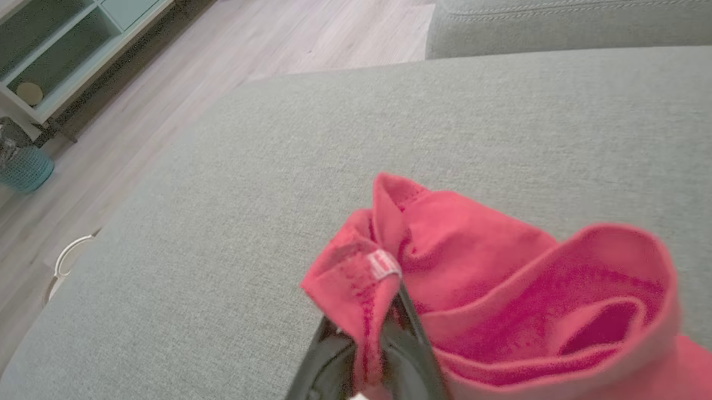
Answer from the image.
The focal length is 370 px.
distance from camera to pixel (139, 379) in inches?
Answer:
10.0 inches
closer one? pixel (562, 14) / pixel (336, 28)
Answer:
pixel (562, 14)
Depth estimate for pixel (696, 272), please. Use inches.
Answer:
5.8 inches
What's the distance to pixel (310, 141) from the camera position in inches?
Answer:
13.4 inches
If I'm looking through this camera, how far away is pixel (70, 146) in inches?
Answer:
72.8 inches
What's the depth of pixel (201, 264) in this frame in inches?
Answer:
11.6 inches
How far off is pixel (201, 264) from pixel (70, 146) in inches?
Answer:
79.7 inches
